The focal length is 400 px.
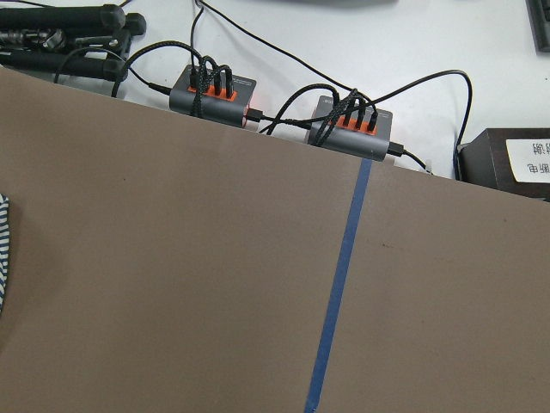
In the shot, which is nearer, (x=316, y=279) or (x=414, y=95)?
(x=316, y=279)

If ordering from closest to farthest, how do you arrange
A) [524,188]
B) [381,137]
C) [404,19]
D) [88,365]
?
[88,365]
[524,188]
[381,137]
[404,19]

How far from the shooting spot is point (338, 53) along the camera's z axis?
0.536m

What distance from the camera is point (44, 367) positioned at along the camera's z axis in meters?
0.324

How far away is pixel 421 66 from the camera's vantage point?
0.532m

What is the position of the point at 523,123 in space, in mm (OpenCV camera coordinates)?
(318, -105, 508)

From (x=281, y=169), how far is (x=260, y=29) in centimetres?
26.7

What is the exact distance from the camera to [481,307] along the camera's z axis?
1.130 feet

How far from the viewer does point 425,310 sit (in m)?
0.343

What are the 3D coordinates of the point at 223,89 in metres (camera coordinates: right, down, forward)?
(-0.063, -0.139, 0.481)

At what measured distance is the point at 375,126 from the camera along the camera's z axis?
47.6cm

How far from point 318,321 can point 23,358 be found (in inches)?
9.67

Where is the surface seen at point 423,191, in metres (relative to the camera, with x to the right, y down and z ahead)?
(0.138, -0.013, 0.373)

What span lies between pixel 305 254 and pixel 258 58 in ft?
0.987

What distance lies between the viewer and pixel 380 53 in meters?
0.537

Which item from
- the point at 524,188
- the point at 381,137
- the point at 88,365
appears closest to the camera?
the point at 88,365

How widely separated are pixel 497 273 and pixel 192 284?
27.0 centimetres

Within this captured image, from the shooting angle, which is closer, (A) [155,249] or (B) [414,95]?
(A) [155,249]

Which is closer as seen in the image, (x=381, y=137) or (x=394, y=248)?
(x=394, y=248)

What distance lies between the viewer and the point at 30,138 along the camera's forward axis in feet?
1.248

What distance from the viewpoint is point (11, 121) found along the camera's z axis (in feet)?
1.262

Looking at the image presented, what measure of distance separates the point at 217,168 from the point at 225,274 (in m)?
0.100

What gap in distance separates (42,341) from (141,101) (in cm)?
30.3
